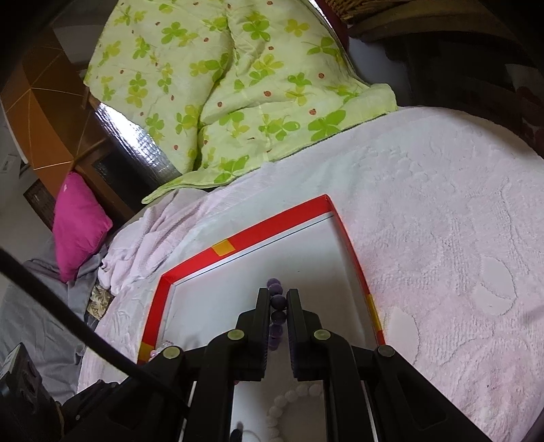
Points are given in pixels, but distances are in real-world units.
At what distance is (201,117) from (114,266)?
0.551m

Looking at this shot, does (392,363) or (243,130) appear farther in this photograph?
(243,130)

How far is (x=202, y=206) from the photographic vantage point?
465 mm

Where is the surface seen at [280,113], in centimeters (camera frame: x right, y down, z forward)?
(1.3, -34.9, 50.2)

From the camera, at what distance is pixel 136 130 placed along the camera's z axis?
0.683m

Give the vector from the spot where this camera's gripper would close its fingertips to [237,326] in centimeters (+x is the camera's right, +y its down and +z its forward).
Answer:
(-1.9, 0.5, -3.6)

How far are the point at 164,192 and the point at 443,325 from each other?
2.259ft

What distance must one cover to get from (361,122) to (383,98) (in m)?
0.093

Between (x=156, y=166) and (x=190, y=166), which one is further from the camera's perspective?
(x=156, y=166)

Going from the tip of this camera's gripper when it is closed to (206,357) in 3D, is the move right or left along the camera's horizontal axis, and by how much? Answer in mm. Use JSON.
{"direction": "left", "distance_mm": 26}

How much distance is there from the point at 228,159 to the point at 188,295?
0.413 m

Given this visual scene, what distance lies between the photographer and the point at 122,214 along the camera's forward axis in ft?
2.357

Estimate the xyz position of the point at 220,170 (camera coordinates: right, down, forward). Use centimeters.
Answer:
(-14.9, -18.6, 52.9)

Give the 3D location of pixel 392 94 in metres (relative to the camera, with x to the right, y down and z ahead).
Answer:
(0.263, -0.327, 0.331)

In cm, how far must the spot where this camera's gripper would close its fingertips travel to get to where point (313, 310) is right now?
4.9

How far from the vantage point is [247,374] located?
0.223 feet

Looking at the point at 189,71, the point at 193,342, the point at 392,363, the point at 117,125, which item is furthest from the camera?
the point at 117,125

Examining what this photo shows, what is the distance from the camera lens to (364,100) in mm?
355

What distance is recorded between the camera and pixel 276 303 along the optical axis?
0.124 meters

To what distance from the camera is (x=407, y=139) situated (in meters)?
0.255

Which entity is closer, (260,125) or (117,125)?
(260,125)

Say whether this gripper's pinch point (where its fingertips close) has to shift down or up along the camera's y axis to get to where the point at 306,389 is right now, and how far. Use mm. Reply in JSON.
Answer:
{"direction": "down", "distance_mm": 68}

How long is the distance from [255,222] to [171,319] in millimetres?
187

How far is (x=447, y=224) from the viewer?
14.6 cm

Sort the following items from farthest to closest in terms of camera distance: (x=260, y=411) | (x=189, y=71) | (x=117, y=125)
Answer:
(x=117, y=125), (x=189, y=71), (x=260, y=411)

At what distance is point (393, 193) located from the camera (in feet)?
0.669

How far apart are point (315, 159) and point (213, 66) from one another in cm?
51.3
